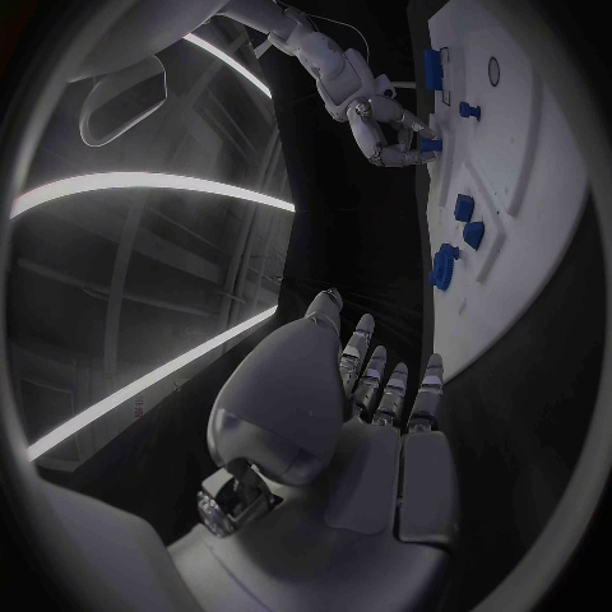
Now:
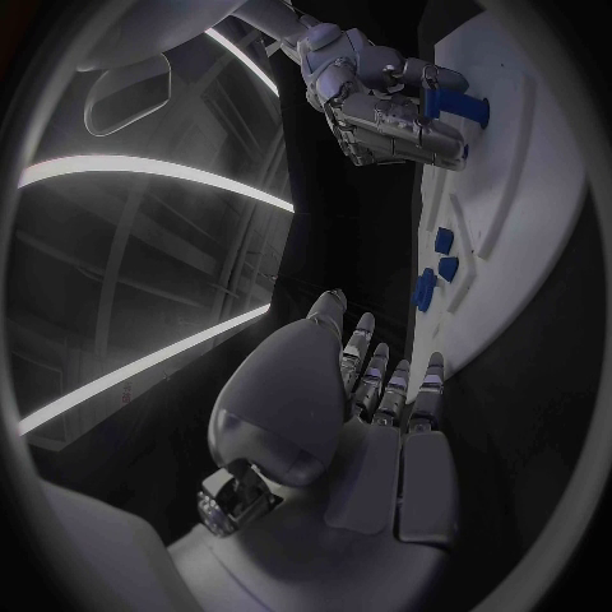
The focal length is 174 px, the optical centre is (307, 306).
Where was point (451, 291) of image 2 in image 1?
[479, 258]
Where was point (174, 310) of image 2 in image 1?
[181, 321]
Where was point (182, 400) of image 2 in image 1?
[194, 410]
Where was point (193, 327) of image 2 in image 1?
[201, 336]
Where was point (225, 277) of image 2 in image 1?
[230, 283]
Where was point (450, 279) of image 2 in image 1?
[476, 246]
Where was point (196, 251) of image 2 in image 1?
[200, 260]
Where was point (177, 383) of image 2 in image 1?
[188, 393]
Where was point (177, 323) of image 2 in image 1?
[185, 333]
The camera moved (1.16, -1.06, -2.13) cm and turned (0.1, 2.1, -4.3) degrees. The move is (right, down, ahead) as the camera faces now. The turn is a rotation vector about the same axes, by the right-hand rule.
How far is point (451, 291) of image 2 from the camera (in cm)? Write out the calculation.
In image 1: (479, 258)
Lens distortion: too large to triangulate
Depth by eye ≈ 13.4 cm
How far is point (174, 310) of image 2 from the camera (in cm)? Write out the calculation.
In image 1: (181, 321)
Lens distortion: too large to triangulate
Depth by eye ≈ 192.0 cm
